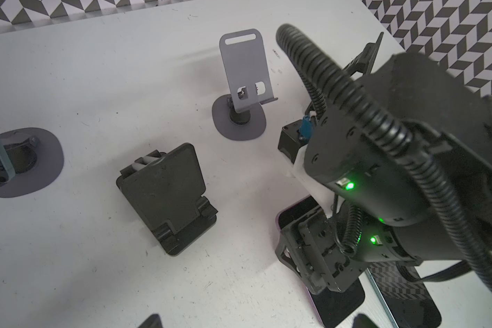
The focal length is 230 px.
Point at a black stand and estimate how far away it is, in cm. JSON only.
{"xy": [165, 196], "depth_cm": 22.2}
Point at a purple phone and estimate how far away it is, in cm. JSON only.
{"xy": [338, 304], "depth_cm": 29.3}
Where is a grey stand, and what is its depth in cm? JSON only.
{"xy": [243, 69], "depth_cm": 29.5}
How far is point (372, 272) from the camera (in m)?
0.319
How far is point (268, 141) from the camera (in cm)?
36.3
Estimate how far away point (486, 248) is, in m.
0.108
